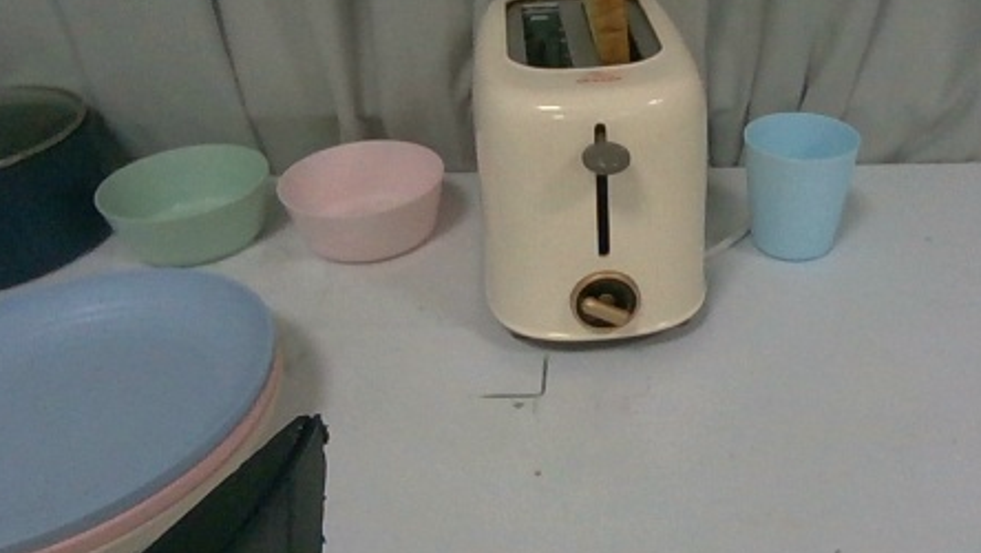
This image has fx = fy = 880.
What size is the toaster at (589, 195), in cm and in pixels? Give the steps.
True size ≈ 18.3 cm
Endpoints: (589, 36), (589, 339)
Size in the image = 339 - 36 = 303 px
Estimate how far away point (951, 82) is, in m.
0.675
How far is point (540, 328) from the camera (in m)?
0.510
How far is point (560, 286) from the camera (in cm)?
49.5
